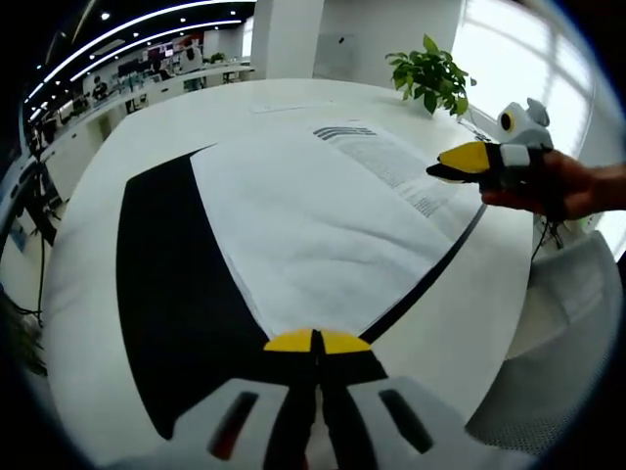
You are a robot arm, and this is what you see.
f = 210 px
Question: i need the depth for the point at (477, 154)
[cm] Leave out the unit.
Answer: 12.4

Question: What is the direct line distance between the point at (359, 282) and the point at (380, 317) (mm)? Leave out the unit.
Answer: 30

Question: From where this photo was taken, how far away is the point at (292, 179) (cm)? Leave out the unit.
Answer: 21.6

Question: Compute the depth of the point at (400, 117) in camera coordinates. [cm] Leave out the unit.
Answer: 52.8

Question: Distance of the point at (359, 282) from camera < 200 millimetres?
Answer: Yes

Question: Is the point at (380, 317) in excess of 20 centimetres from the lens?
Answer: No

